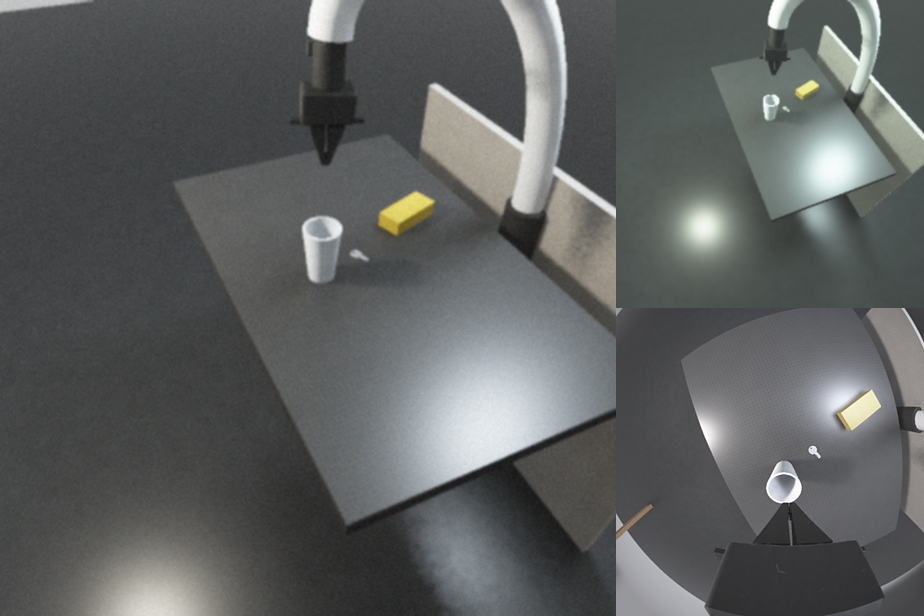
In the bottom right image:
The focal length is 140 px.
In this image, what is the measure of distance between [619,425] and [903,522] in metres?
4.26

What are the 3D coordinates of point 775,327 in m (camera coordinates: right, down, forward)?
(0.007, -0.361, 0.262)

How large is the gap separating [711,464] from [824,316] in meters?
1.25

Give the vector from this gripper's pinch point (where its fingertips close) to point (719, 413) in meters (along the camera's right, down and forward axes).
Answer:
(-0.157, -0.179, 0.189)

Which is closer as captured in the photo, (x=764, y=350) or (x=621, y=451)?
(x=764, y=350)

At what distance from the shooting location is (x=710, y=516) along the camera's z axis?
1.38 meters

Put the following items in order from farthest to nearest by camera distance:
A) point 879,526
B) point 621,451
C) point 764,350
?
1. point 621,451
2. point 879,526
3. point 764,350

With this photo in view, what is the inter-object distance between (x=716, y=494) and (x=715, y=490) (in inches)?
1.65

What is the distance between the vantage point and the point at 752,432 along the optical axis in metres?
0.36

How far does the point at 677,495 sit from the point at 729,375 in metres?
1.53

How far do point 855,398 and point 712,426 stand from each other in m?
0.39

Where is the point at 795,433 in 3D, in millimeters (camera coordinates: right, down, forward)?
(65, -72, 347)

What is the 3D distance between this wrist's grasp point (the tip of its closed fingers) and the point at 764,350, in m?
0.36

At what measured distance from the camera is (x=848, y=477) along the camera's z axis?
367mm

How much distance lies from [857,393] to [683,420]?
1.30 m

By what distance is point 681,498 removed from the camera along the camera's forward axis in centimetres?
136.1

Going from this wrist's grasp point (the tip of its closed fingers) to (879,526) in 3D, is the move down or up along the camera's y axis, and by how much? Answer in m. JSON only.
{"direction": "down", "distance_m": 0.216}

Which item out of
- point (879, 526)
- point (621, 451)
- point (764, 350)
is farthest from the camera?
point (621, 451)

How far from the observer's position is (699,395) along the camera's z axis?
339 mm

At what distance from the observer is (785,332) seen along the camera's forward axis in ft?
0.87

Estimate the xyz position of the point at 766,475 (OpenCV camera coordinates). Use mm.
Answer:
(-10, 38, 389)

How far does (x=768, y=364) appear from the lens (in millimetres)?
300

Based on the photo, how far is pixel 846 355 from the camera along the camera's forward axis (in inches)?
10.46

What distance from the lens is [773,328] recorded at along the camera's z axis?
10.38 inches

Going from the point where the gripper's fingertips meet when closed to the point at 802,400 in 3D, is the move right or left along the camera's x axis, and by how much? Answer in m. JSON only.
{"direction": "right", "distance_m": 0.058}

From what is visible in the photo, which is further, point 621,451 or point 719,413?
point 621,451
